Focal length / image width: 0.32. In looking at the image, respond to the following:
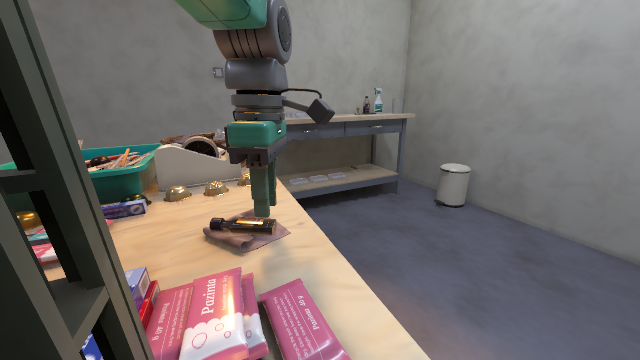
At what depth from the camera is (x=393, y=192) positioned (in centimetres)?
252.8

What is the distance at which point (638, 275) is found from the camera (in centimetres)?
124.3

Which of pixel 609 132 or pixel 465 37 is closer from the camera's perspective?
pixel 609 132

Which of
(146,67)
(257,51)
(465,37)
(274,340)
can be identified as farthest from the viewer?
(465,37)

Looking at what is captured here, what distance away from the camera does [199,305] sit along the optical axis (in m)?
0.19

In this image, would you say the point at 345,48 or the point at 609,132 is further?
the point at 345,48

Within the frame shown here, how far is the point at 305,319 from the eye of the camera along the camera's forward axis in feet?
0.63

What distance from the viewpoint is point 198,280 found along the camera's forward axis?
0.746 ft

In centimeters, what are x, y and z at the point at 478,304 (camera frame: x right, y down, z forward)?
(76.9, 60.4, 109.1)

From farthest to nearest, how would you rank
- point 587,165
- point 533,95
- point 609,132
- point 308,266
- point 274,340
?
point 533,95, point 587,165, point 609,132, point 308,266, point 274,340

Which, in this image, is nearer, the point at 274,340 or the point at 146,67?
the point at 274,340

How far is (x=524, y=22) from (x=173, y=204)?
96.79 inches

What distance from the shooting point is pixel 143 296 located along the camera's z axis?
21.0 cm

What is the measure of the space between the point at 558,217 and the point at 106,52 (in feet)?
11.56

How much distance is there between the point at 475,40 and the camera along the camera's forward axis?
6.427 ft

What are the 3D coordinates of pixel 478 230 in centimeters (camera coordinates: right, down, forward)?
(121.7, 38.8, 172.6)

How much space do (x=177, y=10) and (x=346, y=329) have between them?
2.42 meters

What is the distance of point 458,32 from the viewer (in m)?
2.08

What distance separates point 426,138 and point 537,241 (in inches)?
54.71

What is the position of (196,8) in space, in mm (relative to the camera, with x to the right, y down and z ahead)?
(-104, -144, 189)

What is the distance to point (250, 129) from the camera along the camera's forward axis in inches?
9.80

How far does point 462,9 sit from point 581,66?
108.2 centimetres

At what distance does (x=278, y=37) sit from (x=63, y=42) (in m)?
2.34
